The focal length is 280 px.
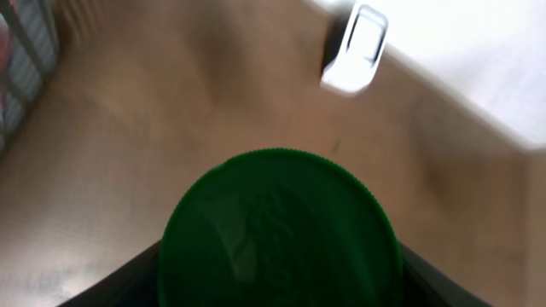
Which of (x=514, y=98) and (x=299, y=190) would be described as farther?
(x=514, y=98)

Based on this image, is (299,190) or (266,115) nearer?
(299,190)

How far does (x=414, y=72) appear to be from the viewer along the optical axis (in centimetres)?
66.7

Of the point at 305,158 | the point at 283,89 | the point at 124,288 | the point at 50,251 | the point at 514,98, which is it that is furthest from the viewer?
the point at 514,98

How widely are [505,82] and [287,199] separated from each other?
31.20 inches

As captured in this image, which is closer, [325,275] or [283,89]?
[325,275]

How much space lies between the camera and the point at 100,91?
363mm

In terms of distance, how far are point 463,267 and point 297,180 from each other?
79.1cm

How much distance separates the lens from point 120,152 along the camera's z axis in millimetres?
366

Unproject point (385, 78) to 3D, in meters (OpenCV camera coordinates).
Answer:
(0.245, -0.167, 0.617)

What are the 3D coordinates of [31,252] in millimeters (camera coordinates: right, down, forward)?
(-279, 114, 314)

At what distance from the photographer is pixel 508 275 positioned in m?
0.757

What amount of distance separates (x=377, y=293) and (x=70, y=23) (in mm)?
456

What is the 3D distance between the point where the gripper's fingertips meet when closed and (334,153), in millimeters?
450

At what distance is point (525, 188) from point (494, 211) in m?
0.208

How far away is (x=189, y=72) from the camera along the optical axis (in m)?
0.420

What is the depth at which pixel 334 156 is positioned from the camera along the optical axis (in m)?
0.528

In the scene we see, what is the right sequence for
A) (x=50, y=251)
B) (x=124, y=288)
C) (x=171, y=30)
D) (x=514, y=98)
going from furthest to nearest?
(x=514, y=98)
(x=171, y=30)
(x=50, y=251)
(x=124, y=288)

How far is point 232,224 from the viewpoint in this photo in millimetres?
77

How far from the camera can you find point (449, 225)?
0.663 meters

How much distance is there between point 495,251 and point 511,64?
488 millimetres

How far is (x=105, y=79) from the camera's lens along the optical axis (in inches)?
14.44

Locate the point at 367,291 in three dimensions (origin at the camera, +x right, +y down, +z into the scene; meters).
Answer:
(0.024, 0.037, 0.073)

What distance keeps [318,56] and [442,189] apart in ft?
1.450

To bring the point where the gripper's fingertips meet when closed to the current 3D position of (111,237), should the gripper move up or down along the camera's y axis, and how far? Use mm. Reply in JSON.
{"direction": "down", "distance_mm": 73}

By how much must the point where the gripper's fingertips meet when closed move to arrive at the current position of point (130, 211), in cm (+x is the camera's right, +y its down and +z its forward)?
(-19.1, 4.3, 26.8)

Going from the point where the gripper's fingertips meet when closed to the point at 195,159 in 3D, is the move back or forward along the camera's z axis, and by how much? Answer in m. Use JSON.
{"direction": "forward", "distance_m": 0.314}
